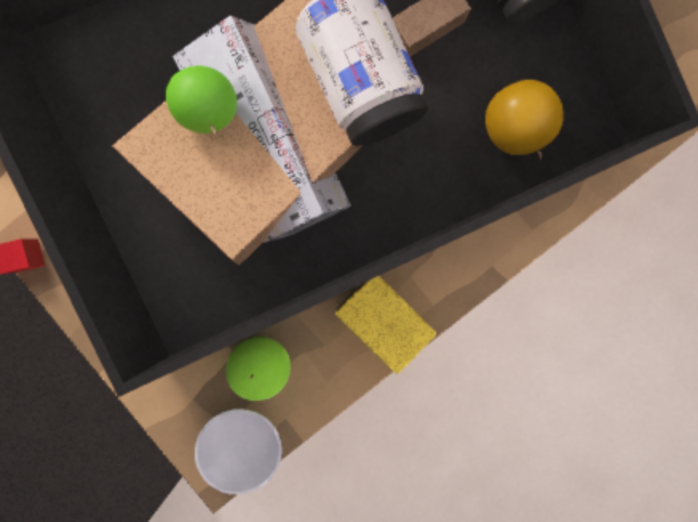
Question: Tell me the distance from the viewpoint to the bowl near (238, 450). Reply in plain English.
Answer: It's about 61.7 cm away.

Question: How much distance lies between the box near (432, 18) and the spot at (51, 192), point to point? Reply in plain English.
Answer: That's roughly 41.6 cm.

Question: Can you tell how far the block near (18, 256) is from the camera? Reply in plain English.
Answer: It's about 59.0 cm away.

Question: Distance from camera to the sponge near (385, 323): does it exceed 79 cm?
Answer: no

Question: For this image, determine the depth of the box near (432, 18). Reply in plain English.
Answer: 56.3 cm or so.

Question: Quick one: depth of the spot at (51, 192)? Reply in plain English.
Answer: About 53.4 cm.

